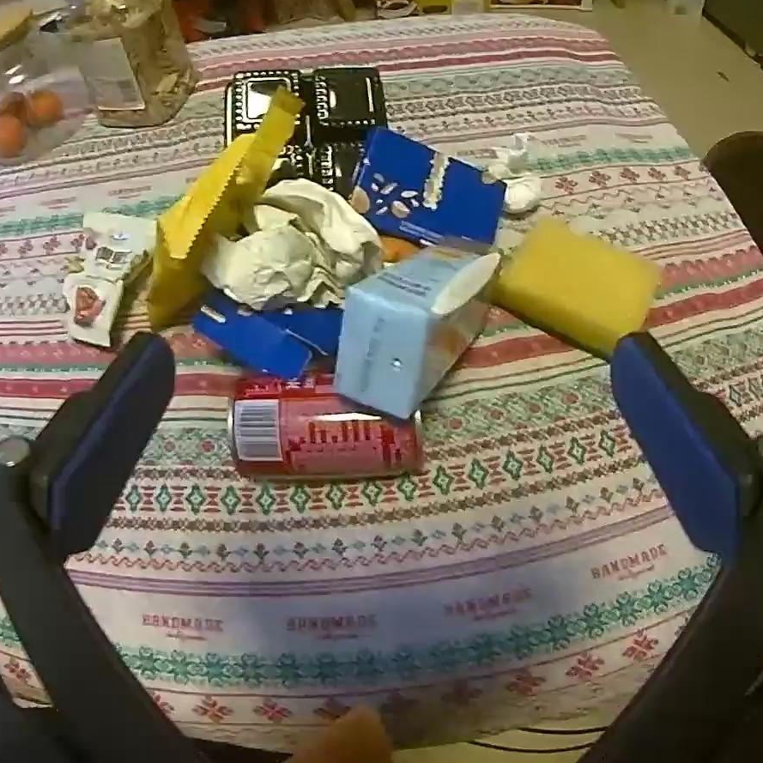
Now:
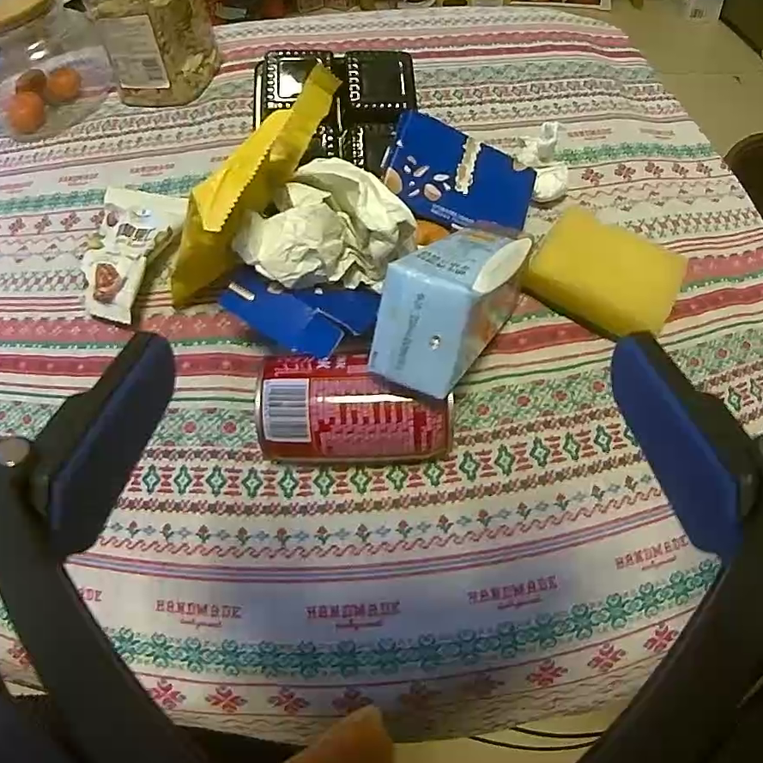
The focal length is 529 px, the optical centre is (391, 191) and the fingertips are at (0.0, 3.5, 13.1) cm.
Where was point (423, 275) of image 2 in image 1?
[382, 298]
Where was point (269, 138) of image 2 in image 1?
[233, 162]
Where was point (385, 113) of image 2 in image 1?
[354, 130]
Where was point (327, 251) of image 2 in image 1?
[294, 272]
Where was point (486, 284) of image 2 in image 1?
[447, 304]
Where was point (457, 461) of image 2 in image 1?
[430, 476]
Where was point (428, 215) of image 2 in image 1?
[397, 232]
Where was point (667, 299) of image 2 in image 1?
[640, 308]
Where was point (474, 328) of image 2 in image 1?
[440, 345]
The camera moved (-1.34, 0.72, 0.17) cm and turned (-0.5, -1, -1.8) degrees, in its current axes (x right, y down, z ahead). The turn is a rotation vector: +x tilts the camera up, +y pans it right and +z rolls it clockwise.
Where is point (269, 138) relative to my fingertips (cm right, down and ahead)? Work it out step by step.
Match in image 1: (233, 162)
Lens distortion: too large to triangulate
Depth by eye ≈ 24.3 cm
Right of the camera = (x − centre x) × depth / focal length = (269 − 391) × 24.3 / 529 = -5.6 cm
Down from the camera = (y − centre y) × depth / focal length = (138 − 191) × 24.3 / 529 = -2.4 cm
Offset = (right, down, depth) − fingertips = (-5.6, -2.4, 24.3) − (0.0, 3.5, 13.1) = (-5.6, -5.9, 11.2) cm
If I closed now, would that point be between the fingertips? no
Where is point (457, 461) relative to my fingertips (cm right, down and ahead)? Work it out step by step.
Match in image 1: (430, 476)
Lens distortion: too large to triangulate
Depth by eye ≈ 23.2 cm
Right of the camera ≈ 3.2 cm
Down from the camera ≈ 13.2 cm
Offset = (right, down, depth) − fingertips = (3.2, 13.2, 23.2) − (0.0, 3.5, 13.1) = (3.2, 9.7, 10.1) cm
If I closed now, would that point be between the fingertips? no
